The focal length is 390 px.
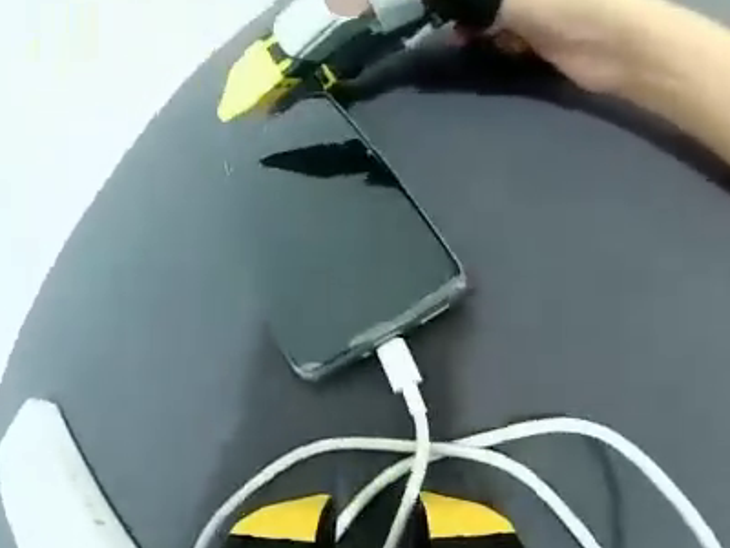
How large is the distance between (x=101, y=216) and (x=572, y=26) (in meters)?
0.393

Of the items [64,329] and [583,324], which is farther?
[64,329]

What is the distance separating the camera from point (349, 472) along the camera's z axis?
0.127 metres

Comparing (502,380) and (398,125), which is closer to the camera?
(502,380)

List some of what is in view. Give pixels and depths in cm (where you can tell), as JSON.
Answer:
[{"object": "black phone", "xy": [358, 252], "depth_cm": 16.6}, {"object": "dark round table", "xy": [654, 289], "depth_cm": 11.6}, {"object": "white power strip", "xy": [61, 517], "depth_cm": 13.1}, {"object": "white charging cable", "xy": [646, 472]}]

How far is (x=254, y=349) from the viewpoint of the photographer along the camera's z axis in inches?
6.60

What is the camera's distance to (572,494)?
97mm

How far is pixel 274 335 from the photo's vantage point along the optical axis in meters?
0.165

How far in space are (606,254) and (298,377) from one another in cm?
13.4

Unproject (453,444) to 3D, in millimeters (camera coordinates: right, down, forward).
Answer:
(30, 56, 117)

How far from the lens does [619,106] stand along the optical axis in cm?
15.8

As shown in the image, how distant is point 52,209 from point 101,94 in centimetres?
13.5

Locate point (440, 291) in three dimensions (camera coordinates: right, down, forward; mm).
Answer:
(28, 6, 142)

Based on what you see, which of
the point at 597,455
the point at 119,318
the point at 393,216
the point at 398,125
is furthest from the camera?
the point at 119,318

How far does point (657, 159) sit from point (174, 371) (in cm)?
26.4

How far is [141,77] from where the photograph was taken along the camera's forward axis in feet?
1.137

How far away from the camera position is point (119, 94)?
0.334m

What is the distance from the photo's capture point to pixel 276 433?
0.474ft
